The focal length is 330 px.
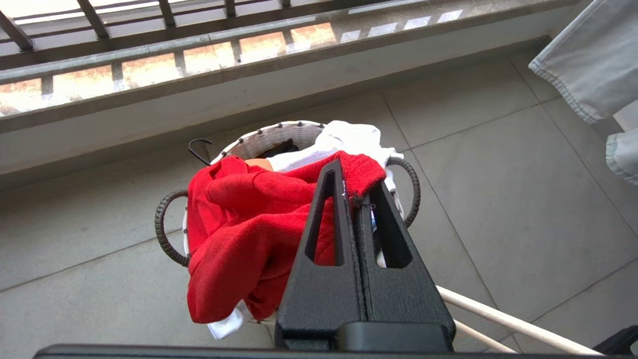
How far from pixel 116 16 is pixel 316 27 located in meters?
0.446

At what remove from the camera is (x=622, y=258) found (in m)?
1.066

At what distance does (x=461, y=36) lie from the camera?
1026 millimetres

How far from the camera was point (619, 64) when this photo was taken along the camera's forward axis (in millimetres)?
584

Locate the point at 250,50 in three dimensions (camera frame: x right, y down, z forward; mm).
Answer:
(-163, -320, 768)

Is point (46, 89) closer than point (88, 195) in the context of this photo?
Yes

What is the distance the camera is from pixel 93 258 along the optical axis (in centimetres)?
80.9

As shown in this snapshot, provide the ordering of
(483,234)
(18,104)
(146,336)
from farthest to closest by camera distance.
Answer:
(483,234) → (146,336) → (18,104)

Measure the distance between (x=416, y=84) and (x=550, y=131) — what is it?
53.8 centimetres

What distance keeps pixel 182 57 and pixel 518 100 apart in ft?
3.861

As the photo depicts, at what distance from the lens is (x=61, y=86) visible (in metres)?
0.660

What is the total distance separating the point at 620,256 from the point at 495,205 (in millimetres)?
456

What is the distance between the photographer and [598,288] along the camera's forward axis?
1.010 m

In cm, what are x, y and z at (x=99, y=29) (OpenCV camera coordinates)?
(-43.7, -30.9, 63.6)

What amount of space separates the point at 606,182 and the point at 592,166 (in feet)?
0.230

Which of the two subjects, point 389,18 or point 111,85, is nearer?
point 111,85

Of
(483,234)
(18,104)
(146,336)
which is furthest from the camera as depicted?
(483,234)

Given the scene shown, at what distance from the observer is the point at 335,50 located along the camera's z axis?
82.5cm

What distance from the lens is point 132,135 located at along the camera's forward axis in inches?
32.39

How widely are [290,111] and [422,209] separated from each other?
0.513 meters

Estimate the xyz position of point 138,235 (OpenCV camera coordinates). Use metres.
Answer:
(-0.475, 0.132, 0.846)

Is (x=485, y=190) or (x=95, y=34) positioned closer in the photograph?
(x=95, y=34)

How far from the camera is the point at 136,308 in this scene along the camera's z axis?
78.7cm
